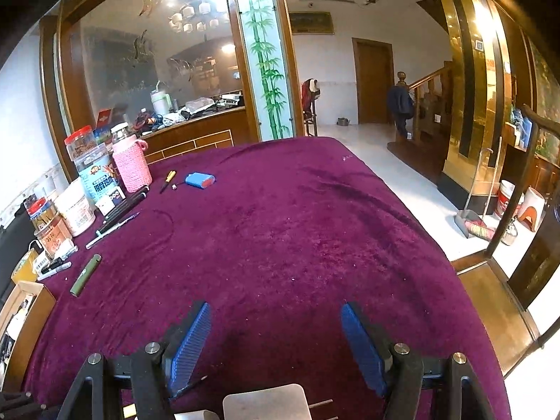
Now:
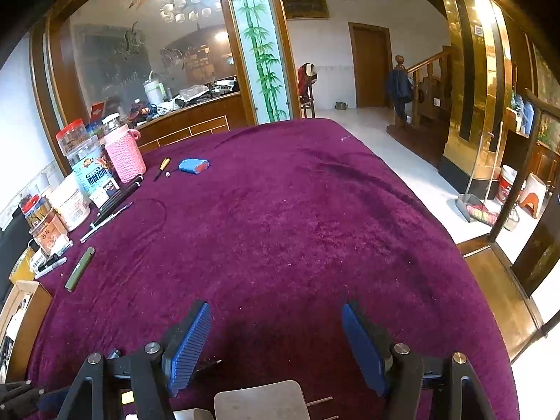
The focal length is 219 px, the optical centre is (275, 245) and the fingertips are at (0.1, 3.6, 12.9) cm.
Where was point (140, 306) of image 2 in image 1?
[148, 314]
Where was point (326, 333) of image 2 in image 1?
[328, 342]
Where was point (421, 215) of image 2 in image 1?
[418, 234]
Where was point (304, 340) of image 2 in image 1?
[307, 349]
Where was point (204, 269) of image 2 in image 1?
[211, 281]
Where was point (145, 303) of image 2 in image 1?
[153, 311]
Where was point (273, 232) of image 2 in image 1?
[278, 248]
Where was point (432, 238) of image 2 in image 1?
[426, 257]
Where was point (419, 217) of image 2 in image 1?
[415, 236]
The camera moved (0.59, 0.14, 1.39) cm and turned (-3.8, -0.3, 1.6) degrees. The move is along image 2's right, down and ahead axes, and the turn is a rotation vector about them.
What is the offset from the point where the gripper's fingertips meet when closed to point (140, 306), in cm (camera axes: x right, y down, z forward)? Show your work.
Same point in image 1: (148, 314)
Lens distortion: too large to triangulate
Estimated depth ≈ 17.7 cm
Right of the camera ≈ -13.1 cm
Down from the camera ≈ 6.0 cm
From the fingertips = (right, down, depth) − fingertips = (-13.1, 6.0, 17.7) − (0.1, 3.6, 12.9) = (-13.2, 2.4, 4.8) cm
Between the fingers? no
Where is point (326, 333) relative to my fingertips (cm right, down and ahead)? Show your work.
Same point in image 1: (328, 342)
Lens distortion: small
Corrected for the turn = (328, 342) rotated by (3.8, 0.3, -1.6) degrees = (330, 324)
Shift in y = 324 − 333 = -9 px, too small to triangulate
Estimated depth ≈ 13.9 cm
Right of the camera ≈ 3.5 cm
Down from the camera ≈ 6.0 cm
From the fingertips = (right, down, depth) − fingertips = (3.5, 6.0, 13.9) − (0.1, 3.6, 12.9) = (3.4, 2.4, 1.0) cm
Between the fingers? no
